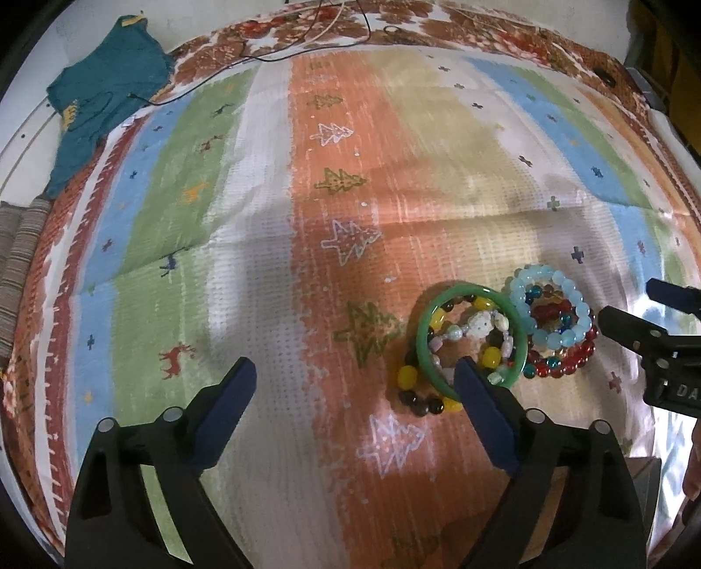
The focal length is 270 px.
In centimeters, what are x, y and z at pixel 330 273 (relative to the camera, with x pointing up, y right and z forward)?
(1.0, -1.7, 17.9)

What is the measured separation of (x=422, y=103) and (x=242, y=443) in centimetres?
37.1

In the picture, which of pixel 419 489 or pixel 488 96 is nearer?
pixel 419 489

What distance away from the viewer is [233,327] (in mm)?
165

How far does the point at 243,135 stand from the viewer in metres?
0.248

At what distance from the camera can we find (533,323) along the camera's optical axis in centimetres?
14.8

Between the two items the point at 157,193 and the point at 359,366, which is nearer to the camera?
the point at 359,366

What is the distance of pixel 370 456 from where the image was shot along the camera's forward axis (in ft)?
0.432

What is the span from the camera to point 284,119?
0.253 meters

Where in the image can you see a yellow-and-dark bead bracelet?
[408, 375]

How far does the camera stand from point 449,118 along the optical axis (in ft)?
0.808

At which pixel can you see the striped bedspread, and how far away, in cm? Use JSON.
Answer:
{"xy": [350, 183], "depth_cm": 21.2}

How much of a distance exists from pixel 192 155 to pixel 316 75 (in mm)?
209

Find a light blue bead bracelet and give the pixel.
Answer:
(561,278)

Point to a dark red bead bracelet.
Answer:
(575, 360)

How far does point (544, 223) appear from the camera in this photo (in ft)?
0.616

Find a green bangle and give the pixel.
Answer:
(475,290)

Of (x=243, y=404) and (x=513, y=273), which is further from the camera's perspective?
(x=513, y=273)

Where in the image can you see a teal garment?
(106, 92)

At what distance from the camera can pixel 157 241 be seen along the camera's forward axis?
0.199m

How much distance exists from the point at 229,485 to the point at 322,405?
0.085 meters

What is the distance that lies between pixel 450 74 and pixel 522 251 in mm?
325

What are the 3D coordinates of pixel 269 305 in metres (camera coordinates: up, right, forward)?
(-0.011, -0.056, 0.170)
